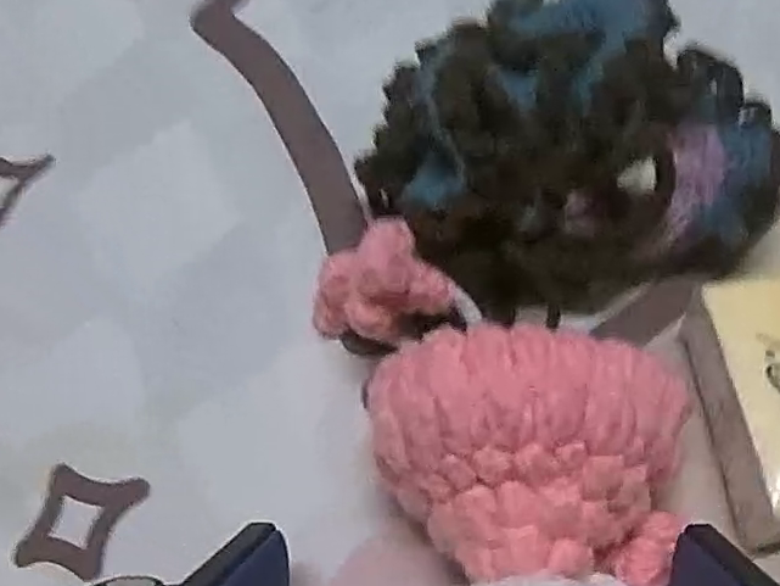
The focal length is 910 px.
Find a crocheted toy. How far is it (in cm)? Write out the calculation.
Location: (560, 165)
Edges: (443, 271), (698, 48)
Apparent span = sqrt((698 - 443)^2 + (271 - 48)^2) = 339 px
Real span: about 7.4 cm
Depth = focal length * real span / apparent span = 910 * 7.4 / 339 = 19.9 cm
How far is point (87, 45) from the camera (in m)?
0.243
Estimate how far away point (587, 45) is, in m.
0.184
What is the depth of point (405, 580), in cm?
18.0
